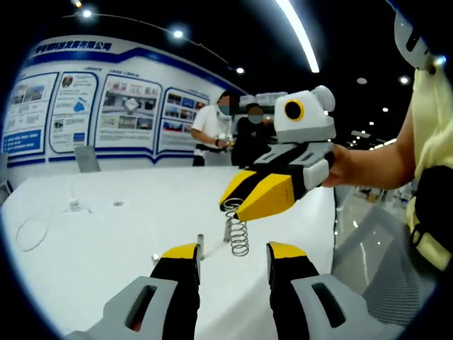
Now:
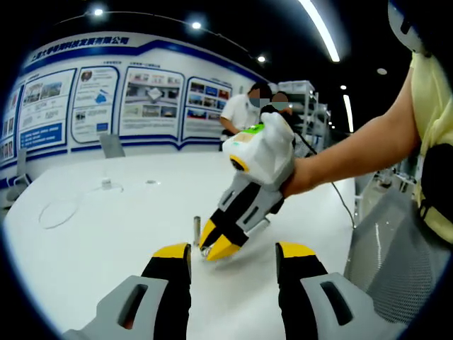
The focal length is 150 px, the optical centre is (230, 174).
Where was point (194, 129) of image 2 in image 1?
[169, 142]
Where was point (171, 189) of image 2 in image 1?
[138, 213]
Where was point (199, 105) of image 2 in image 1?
[175, 118]
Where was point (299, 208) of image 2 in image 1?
[274, 232]
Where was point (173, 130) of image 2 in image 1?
[148, 143]
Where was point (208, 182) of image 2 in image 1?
[177, 204]
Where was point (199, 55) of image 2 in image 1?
[179, 65]
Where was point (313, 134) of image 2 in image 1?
hidden
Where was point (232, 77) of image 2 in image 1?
[210, 89]
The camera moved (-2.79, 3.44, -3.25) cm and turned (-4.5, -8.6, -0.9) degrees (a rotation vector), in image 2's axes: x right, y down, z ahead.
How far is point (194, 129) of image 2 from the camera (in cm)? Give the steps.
Match in image 1: (169, 142)
Lens distortion: small
Corrected for the turn = (169, 142) rotated by (4.5, 8.6, 0.9) degrees = (194, 131)
Shift in y = 131 - 129 = 2 px, too small to triangulate
Depth: about 247.0 cm
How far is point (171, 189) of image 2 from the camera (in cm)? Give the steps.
Match in image 1: (138, 213)
Lens distortion: too large to triangulate
Depth: about 46.5 cm
